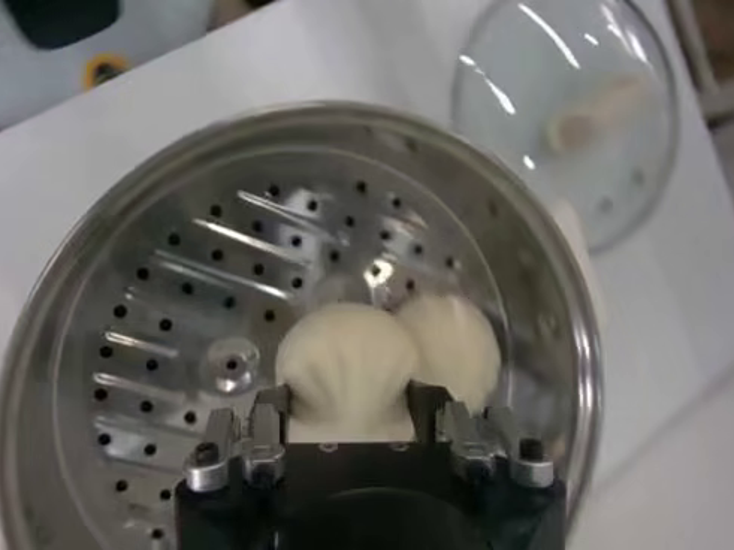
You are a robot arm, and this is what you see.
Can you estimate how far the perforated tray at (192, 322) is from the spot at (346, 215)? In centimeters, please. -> 11.0
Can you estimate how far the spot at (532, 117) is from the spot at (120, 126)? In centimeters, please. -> 39.7
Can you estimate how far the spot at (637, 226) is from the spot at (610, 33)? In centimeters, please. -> 21.1
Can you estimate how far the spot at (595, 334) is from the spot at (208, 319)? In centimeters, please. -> 21.6
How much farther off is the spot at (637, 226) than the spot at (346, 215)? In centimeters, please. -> 27.4
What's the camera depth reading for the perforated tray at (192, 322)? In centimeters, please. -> 26.8
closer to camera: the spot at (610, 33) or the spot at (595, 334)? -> spot at (595, 334)
